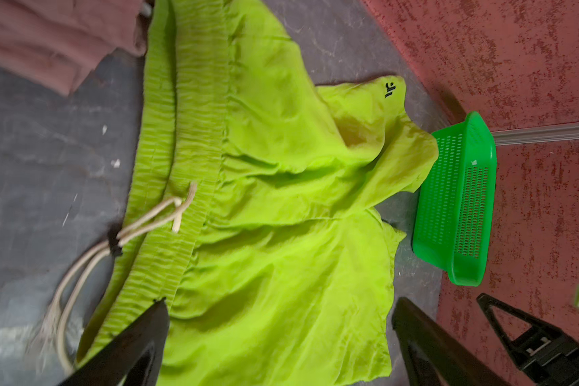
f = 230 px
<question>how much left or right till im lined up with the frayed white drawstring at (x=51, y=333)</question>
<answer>Probably 7 in to the left.</answer>
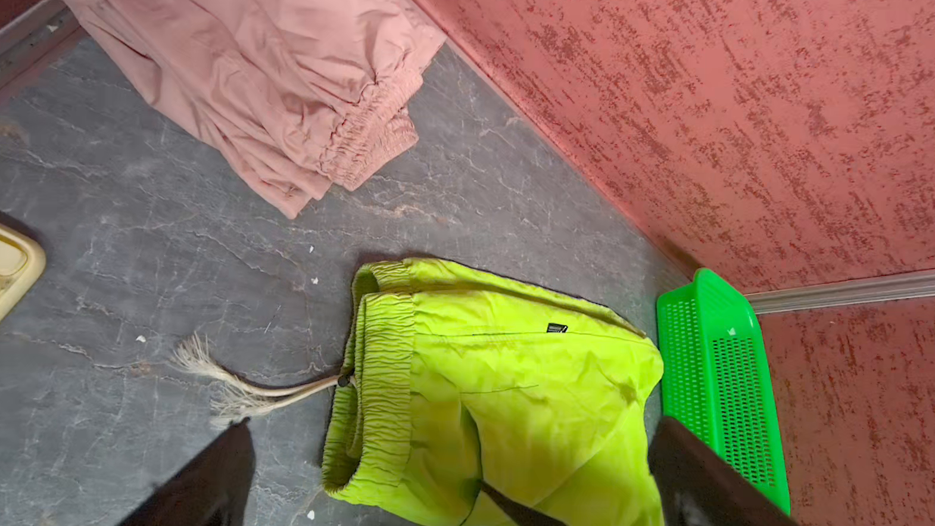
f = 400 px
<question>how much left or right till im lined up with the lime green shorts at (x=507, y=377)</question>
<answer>Probably 3 in to the right.</answer>
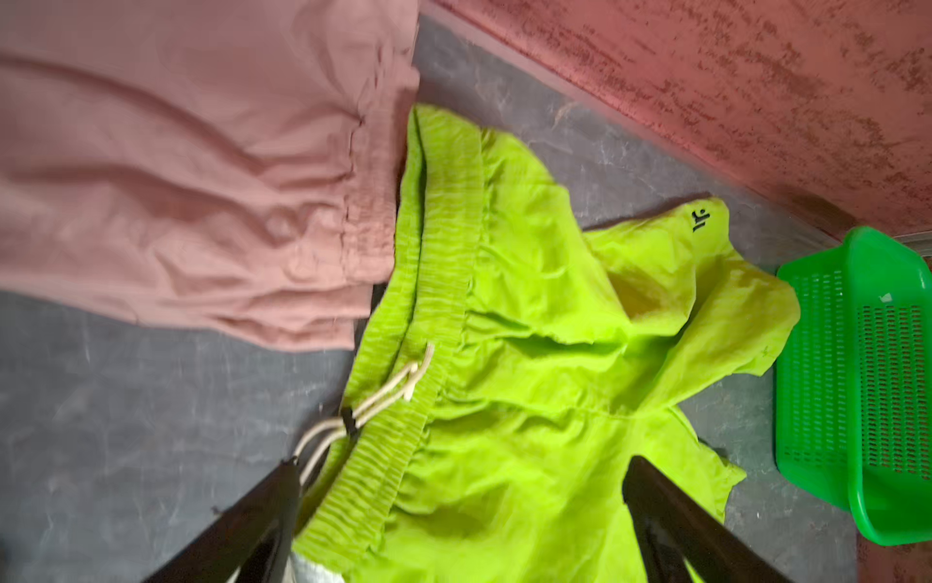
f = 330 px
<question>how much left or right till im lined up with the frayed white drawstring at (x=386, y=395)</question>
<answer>Probably 2 in to the left.</answer>
